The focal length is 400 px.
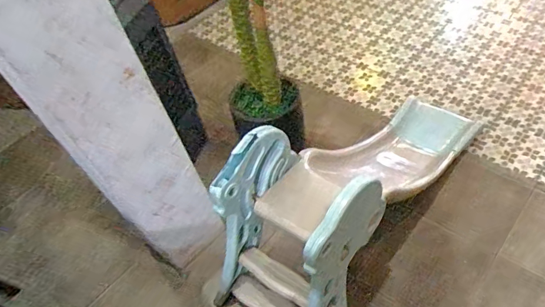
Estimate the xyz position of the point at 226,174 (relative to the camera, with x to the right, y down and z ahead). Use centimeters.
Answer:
(-11.7, 5.6, 107.1)

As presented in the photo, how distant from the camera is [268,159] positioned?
1175 mm

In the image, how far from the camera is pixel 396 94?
7.081ft

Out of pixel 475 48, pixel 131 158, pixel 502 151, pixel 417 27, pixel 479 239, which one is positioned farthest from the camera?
pixel 417 27

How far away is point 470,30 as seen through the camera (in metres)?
2.456

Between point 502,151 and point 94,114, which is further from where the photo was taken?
point 502,151

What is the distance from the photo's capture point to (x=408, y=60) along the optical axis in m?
2.363

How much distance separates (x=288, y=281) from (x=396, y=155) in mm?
711

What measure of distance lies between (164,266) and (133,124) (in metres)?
0.708

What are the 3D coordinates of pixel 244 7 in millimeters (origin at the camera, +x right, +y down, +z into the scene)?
(-90, -503, 1488)

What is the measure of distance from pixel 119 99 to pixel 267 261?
0.642 m

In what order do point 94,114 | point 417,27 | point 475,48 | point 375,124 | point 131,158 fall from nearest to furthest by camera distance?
point 94,114
point 131,158
point 375,124
point 475,48
point 417,27

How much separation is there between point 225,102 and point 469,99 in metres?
1.545

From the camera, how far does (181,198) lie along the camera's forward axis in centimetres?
150.1

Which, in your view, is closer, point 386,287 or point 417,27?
point 386,287

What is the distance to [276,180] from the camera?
1.244 m

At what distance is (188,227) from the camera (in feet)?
5.241

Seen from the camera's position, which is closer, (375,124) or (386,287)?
(386,287)

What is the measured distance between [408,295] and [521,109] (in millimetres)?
1185

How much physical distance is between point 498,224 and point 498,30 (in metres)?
1.390

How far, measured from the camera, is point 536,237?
4.946 ft

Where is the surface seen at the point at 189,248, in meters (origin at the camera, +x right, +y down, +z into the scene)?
(-0.332, 0.391, 1.664)

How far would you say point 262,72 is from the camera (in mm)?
1593
